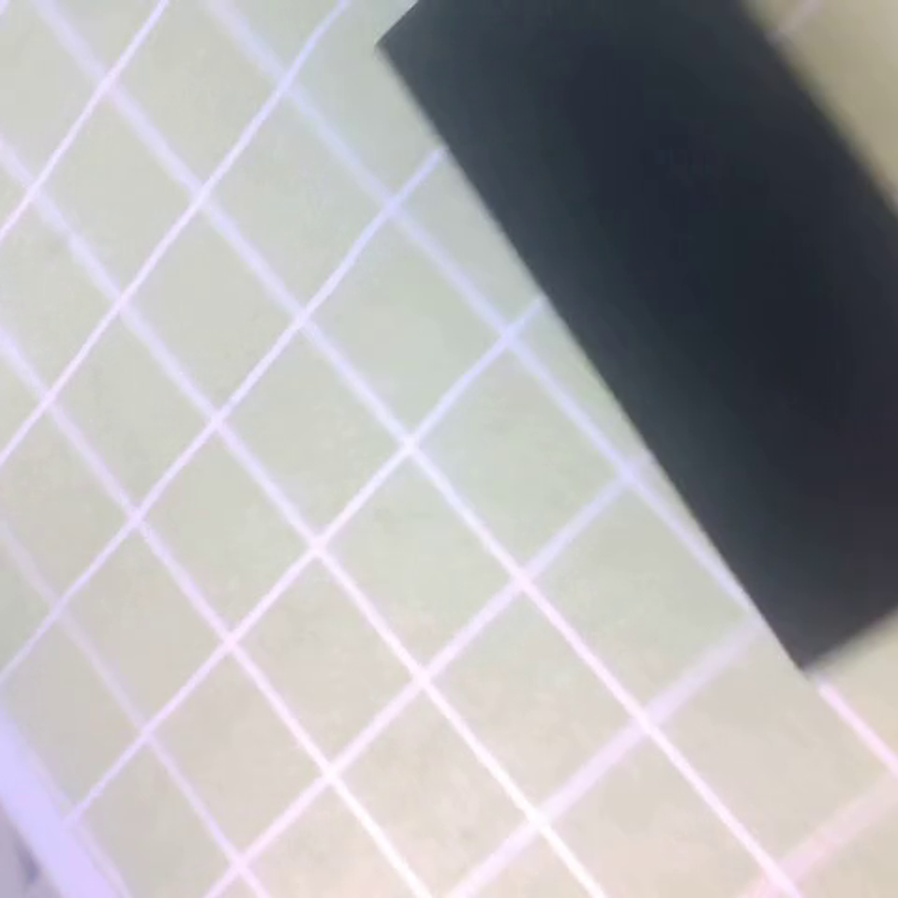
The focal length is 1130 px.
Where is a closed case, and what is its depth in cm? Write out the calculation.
Position in the image: (749, 318)
Endpoints: (589, 358), (867, 169)
Size in the image = sqrt((867 - 589)^2 + (358 - 169)^2) = 336 px
True size: about 6.7 cm
Distance from the camera = focal length * true size / size in the image = 1130 * 6.7 / 336 = 22.5 cm
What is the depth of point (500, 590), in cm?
29.2
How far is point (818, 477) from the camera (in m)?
0.225
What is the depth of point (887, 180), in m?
0.251
